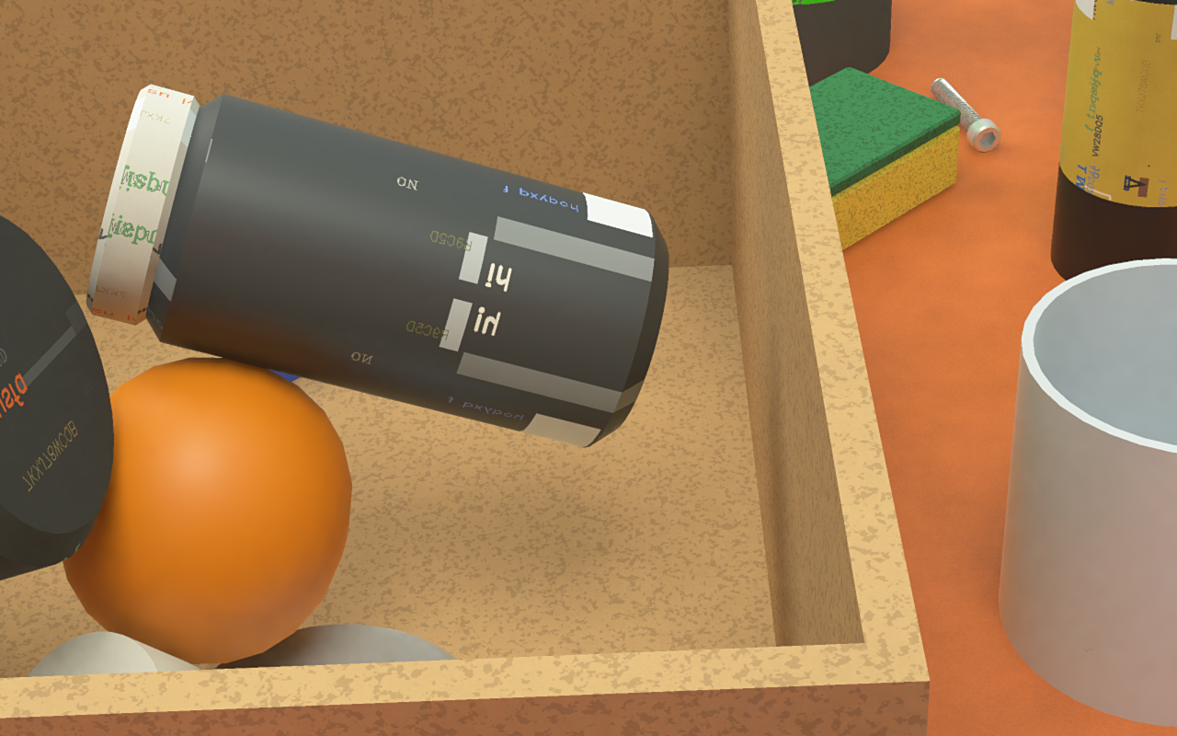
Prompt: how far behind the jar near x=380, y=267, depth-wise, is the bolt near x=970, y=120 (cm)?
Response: 31.4

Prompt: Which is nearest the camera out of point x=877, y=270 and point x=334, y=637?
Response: point x=334, y=637

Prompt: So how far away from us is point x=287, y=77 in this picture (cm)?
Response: 68.7

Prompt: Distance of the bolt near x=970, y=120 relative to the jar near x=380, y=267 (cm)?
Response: 38.3

